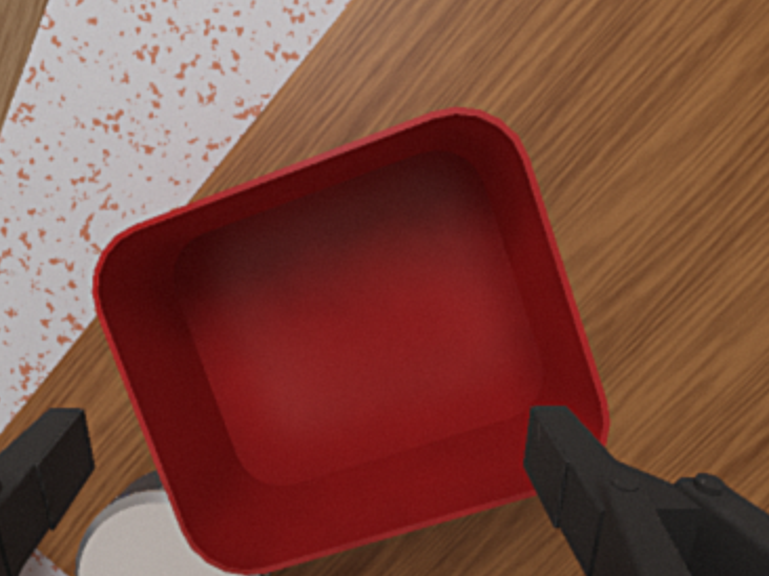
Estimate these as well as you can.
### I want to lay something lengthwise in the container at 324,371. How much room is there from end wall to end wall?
15.0 cm

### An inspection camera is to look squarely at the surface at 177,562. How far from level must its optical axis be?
90 degrees

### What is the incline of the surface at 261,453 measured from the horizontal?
0 degrees

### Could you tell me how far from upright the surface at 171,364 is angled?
0 degrees

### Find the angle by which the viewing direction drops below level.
85 degrees

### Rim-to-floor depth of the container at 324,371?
6.9 cm

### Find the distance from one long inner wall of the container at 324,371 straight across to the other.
12.7 cm

